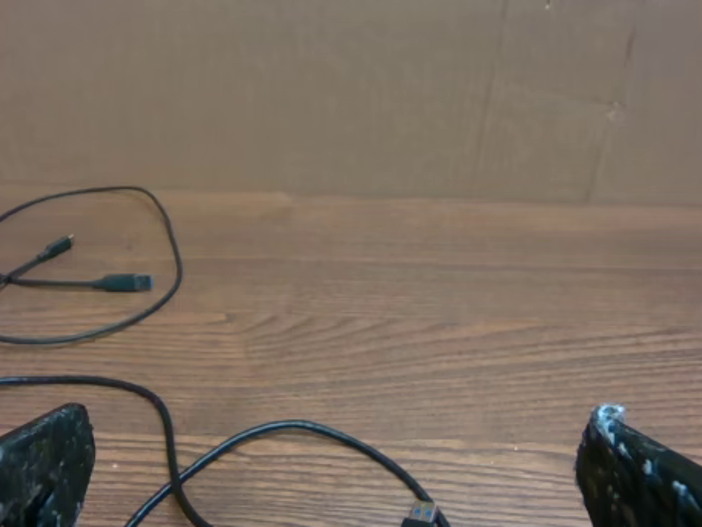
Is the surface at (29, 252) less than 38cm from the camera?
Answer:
No
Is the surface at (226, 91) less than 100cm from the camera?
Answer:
Yes
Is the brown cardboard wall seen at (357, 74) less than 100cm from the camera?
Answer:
Yes
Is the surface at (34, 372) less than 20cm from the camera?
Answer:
No
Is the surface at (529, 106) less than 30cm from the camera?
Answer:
No
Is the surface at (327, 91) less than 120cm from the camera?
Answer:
Yes
